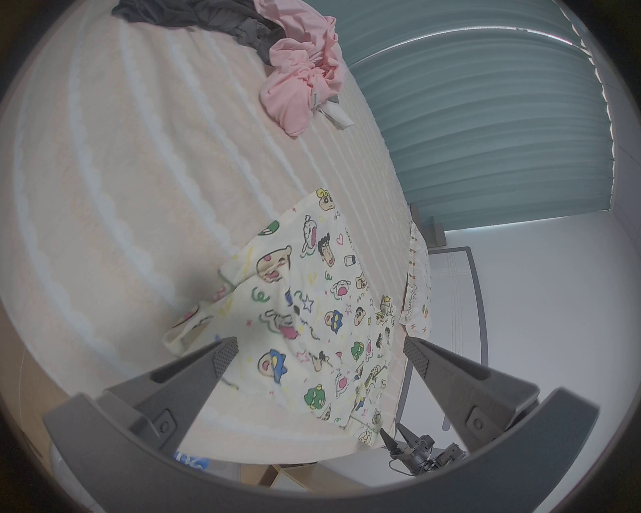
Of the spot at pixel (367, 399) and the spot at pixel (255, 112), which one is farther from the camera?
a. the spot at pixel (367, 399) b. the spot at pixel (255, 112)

a

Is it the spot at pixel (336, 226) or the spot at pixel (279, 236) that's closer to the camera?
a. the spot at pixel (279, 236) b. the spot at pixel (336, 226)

a

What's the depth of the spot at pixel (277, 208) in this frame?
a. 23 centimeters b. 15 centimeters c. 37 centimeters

a

